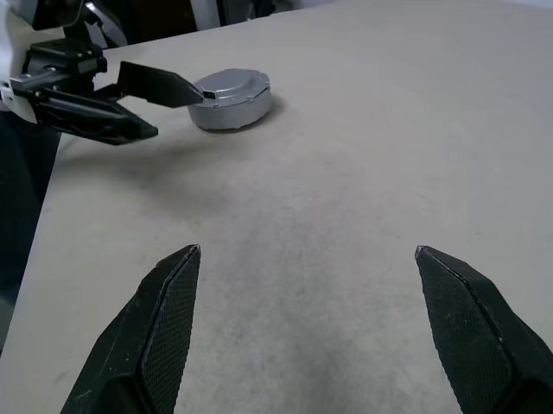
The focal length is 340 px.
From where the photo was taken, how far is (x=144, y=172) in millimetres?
303

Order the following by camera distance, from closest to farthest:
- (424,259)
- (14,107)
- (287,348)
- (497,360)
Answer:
(497,360), (424,259), (287,348), (14,107)

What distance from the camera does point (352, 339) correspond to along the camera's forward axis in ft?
0.544

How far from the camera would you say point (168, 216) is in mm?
254

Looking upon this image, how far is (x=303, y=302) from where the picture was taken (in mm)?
185

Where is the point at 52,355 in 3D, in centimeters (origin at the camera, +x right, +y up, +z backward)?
(-11.7, -8.0, -17.9)

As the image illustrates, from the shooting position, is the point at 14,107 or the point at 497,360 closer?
the point at 497,360

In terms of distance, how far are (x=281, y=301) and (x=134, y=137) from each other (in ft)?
0.443

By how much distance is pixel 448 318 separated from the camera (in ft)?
0.269

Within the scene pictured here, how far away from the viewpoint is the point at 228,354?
0.169 m

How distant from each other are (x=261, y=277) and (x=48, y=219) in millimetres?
191

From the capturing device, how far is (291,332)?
173 mm

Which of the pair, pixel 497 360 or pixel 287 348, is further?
pixel 287 348

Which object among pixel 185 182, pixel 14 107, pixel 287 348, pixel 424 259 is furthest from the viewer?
pixel 185 182

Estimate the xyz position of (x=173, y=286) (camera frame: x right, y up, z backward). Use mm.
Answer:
(-23, -19, -80)

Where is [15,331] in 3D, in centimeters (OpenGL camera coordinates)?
(-14.8, -7.3, -19.4)

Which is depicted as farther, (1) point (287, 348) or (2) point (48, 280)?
(2) point (48, 280)

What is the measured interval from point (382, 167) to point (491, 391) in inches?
8.37

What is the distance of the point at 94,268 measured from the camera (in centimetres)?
22.4

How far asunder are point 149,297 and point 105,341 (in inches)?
0.47

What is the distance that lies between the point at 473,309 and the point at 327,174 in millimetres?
199

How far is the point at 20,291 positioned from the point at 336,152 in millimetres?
251

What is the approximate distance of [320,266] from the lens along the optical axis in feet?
0.660
